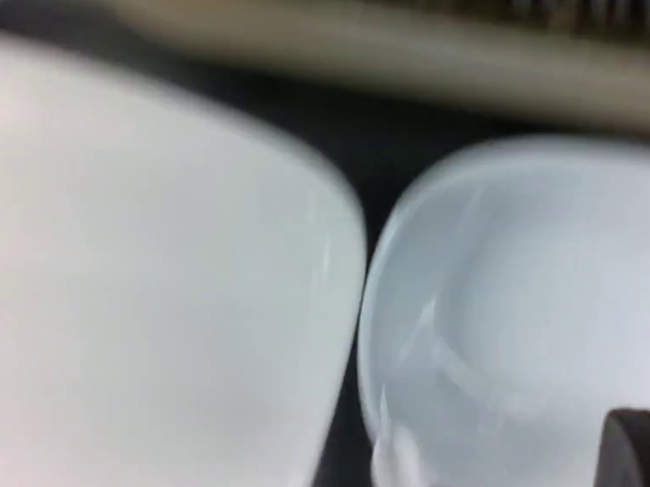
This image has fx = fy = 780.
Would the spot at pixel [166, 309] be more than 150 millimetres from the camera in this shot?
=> yes
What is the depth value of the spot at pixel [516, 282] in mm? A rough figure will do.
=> The depth is 251 millimetres.
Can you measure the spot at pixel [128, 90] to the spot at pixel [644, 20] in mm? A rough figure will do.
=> Just about 157 millimetres.
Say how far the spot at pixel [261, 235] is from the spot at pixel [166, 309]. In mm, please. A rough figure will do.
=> Approximately 40 millimetres.
